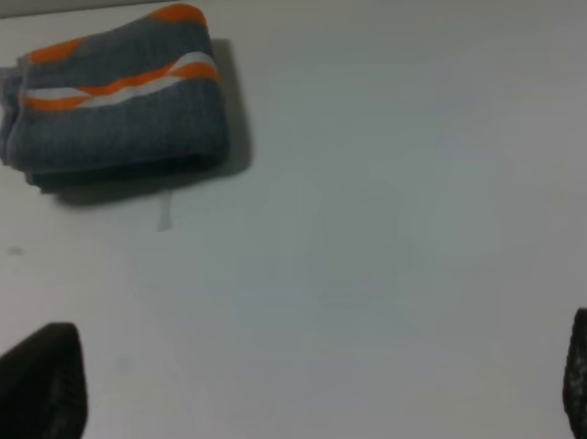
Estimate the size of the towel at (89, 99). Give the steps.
Actual size ≈ 16.4 cm
Endpoints: (3, 110), (217, 83)
Size in the image = sqrt((217 - 3)^2 + (110 - 83)^2) = 216 px
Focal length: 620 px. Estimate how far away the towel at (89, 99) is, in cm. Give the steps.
Depth = focal length * actual size / size in the image = 620 * 16.4 / 216 = 47.1 cm
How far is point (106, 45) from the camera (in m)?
0.56
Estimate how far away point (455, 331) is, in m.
0.39
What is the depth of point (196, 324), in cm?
40.8
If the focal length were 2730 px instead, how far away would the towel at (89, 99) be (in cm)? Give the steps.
Depth = focal length * actual size / size in the image = 2730 * 16.4 / 216 = 207.3 cm
